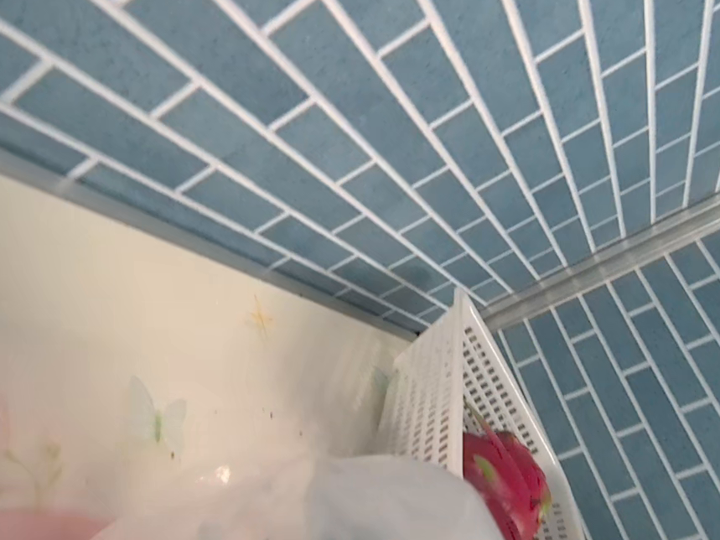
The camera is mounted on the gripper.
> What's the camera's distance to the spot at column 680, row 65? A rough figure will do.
Approximately 0.44m.
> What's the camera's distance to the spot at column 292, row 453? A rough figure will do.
Approximately 0.40m.
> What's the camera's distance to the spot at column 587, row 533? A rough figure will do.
Approximately 0.76m.
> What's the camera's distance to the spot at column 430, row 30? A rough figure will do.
Approximately 0.32m.
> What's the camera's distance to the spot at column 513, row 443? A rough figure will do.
Approximately 0.60m.
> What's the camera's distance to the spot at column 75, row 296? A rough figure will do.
Approximately 0.28m.
